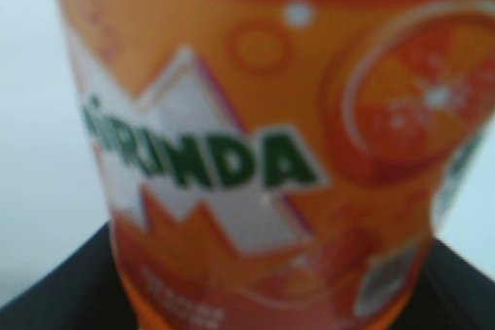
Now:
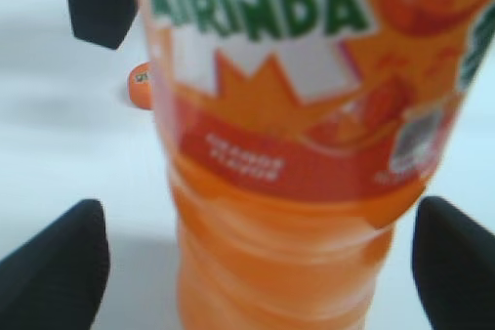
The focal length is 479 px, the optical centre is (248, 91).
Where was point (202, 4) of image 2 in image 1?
[124, 136]
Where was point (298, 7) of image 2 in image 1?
[230, 156]
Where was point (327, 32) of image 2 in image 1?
[267, 185]
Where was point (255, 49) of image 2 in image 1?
[183, 194]
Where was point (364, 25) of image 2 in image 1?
[312, 179]
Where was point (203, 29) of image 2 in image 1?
[127, 162]
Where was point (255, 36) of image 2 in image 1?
[182, 181]
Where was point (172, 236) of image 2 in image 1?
hidden
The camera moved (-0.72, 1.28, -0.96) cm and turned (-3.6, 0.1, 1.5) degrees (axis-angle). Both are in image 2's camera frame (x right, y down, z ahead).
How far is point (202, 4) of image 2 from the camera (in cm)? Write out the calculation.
In image 1: (124, 136)
Lens distortion: small
Corrected for the turn = (124, 136) rotated by (3.6, -0.1, -1.5) degrees = (124, 109)
Shift in y = 109 - 4 = 105 px
Pixels from centre = 109 - 91 = 18 px
Depth = (focal length * move down - pixels from centre * move ahead) / shift = (479 * 1.28 - 18 * (-0.96)) / 105 = (613.12 - (-17.28)) / 105 = 630.4 / 105 = 6.0 cm
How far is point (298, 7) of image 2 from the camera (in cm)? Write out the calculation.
In image 1: (230, 156)
Lens distortion: small
Corrected for the turn = (230, 156) rotated by (3.6, -0.1, -1.5) degrees = (231, 126)
Shift in y = 126 - 7 = 119 px
Pixels from centre = 126 - 91 = 35 px
Depth = (focal length * move down - pixels from centre * move ahead) / shift = (479 * 1.28 - 35 * (-0.96)) / 119 = (613.12 - (-33.6)) / 119 = 646.72 / 119 = 5.4 cm
